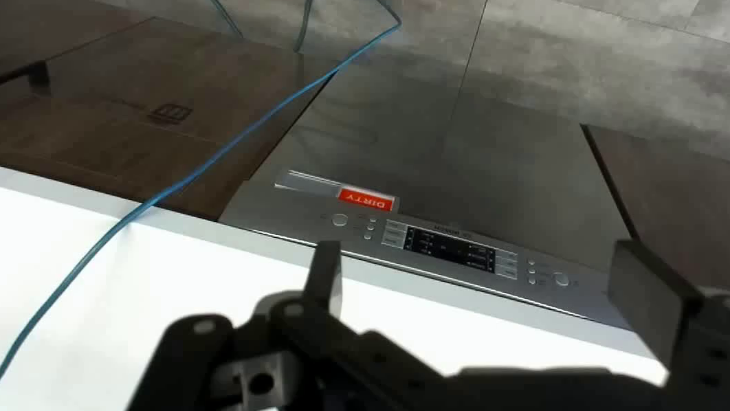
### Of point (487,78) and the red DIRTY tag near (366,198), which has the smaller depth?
red DIRTY tag near (366,198)

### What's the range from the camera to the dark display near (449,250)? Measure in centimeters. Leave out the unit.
65.1

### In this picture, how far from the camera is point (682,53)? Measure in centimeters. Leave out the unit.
113.3

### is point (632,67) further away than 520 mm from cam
yes

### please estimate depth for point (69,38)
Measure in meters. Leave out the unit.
1.103

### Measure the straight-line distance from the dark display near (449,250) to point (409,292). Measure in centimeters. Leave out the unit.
9.5

